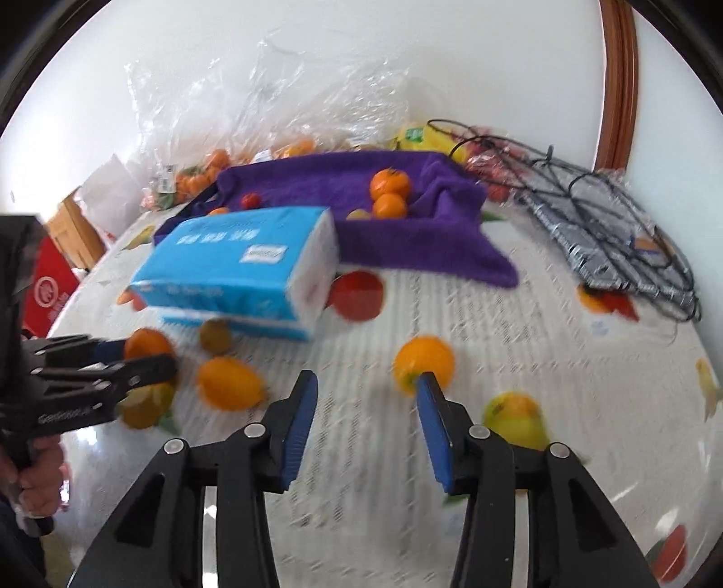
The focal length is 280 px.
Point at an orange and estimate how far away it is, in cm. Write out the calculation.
Location: (425, 354)
Edge pixels: (392, 369), (454, 358)
Size in the image = sqrt((454 - 392)^2 + (369 - 358)^2) = 63 px
Actual size: about 3.5 cm
Depth = focal length * actual size / size in the image = 280 * 3.5 / 63 = 15.6 cm
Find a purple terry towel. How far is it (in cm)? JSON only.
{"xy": [440, 237], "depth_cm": 20.6}
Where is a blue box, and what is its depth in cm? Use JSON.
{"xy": [260, 270], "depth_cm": 15.0}
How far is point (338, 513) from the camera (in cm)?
10.7
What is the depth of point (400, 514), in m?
0.10
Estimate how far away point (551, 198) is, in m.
0.25
